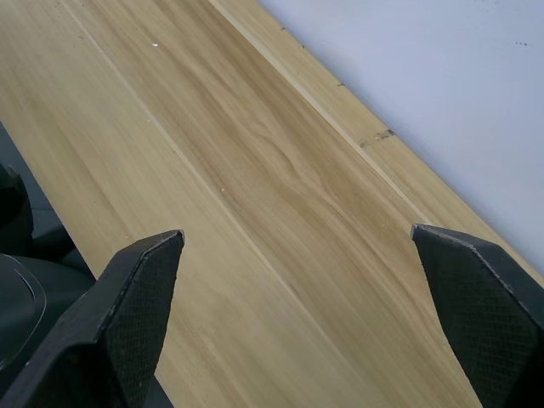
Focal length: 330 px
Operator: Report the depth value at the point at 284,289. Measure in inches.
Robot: 9in, roughly.
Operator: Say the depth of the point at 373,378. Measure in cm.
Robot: Approximately 22cm.
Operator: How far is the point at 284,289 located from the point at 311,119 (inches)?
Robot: I get 6in.
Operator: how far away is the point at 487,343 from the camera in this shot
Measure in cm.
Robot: Depth: 7cm.
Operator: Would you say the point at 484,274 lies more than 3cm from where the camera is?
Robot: yes
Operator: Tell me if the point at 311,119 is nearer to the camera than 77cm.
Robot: yes
